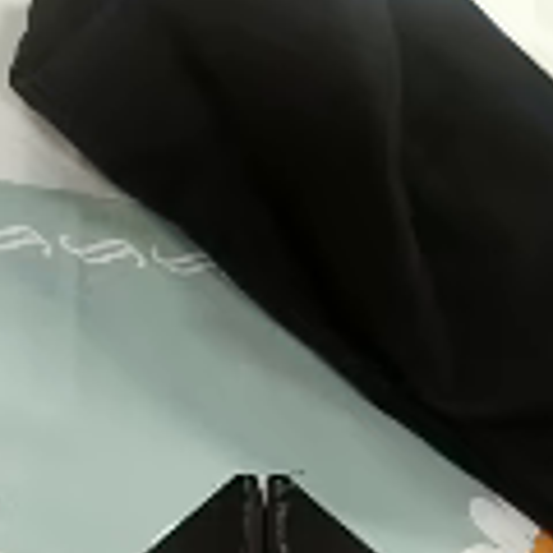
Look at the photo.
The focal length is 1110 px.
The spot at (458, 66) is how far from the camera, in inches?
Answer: 18.5 inches.
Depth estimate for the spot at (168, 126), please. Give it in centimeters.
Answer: 38.7 centimeters.
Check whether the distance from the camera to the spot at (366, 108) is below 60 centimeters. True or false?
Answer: True.
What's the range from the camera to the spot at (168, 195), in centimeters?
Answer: 38.5 centimeters.
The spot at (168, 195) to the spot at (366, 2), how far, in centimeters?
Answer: 11.6 centimeters.
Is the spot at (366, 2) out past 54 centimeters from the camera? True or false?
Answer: False.
